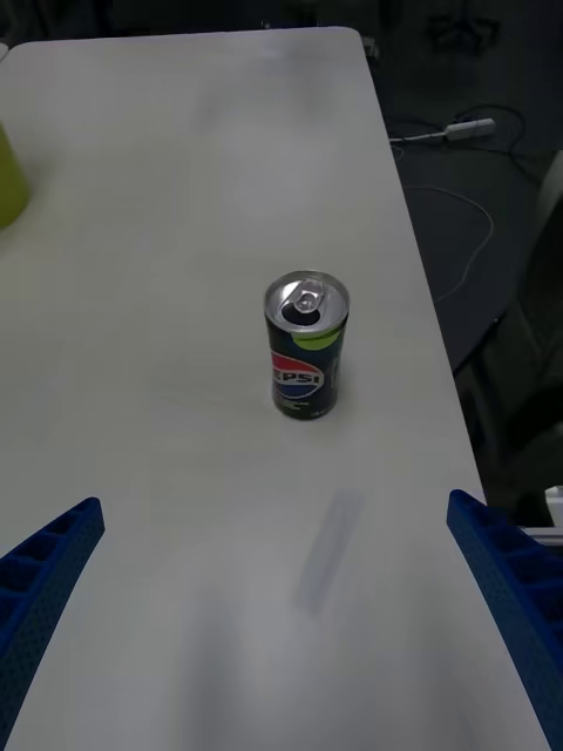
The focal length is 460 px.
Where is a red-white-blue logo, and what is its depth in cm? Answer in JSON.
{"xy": [287, 377], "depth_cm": 30.5}
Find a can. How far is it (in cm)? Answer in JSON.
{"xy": [305, 324], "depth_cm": 27.0}
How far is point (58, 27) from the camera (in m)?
2.75
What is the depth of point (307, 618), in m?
0.27
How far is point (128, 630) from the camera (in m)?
0.27
